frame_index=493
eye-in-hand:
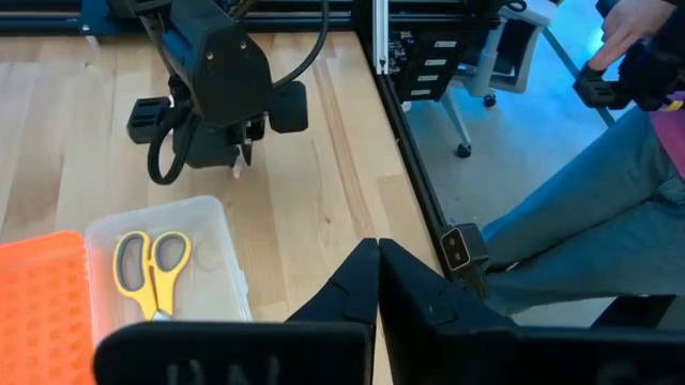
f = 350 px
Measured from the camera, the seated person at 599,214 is 77.4 centimetres away.
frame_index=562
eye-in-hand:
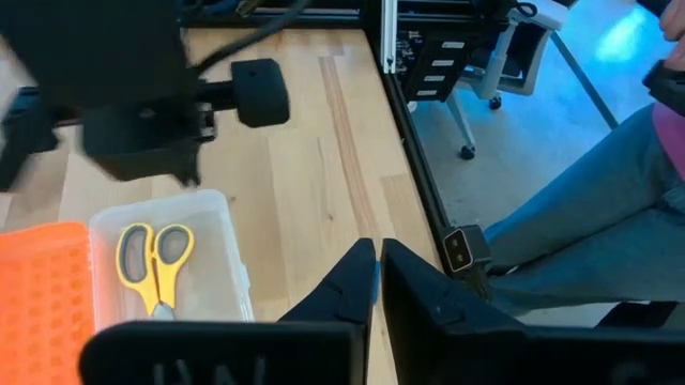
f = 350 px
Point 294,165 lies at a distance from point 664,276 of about 75.2 centimetres.
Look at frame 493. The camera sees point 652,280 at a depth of 70.3 centimetres.
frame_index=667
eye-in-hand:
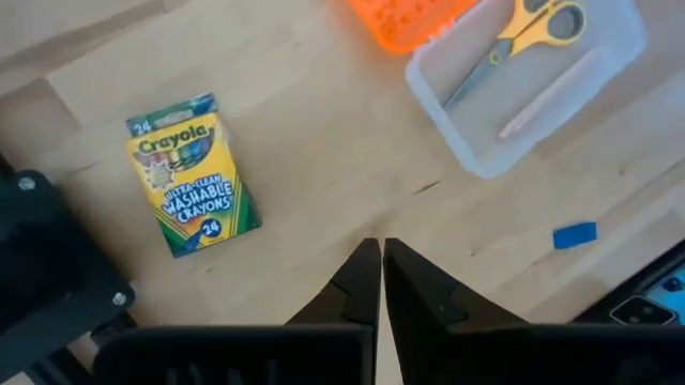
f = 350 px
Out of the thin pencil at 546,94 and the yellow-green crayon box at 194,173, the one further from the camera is the thin pencil.
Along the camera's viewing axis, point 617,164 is 37.7 centimetres out.
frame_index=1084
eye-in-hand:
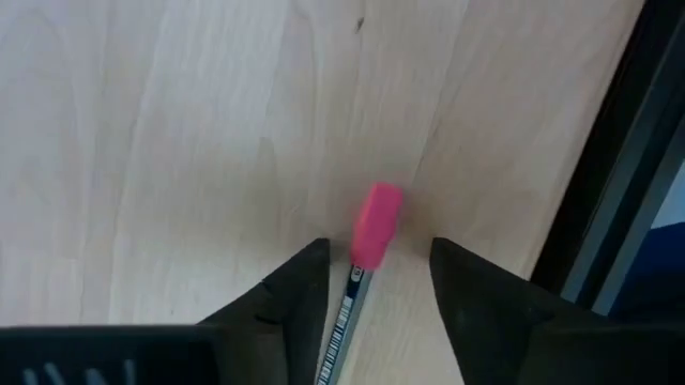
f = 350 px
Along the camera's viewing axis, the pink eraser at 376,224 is 10.3 centimetres out.
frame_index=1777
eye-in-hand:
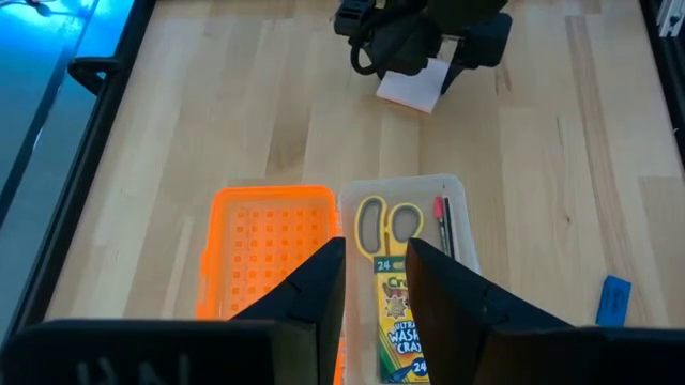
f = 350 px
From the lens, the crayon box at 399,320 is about 31.6 centimetres away.
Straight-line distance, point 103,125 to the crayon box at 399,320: 47.0 centimetres.
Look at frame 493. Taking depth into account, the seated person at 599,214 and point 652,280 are 16.0 centimetres apart.
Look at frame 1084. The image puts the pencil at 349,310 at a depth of 11.4 centimetres.
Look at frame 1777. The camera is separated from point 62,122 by 152.6 centimetres.
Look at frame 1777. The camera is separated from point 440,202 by 37.9 centimetres.
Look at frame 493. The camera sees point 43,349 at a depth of 31.4 centimetres.
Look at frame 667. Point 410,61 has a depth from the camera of 30.3 centimetres.
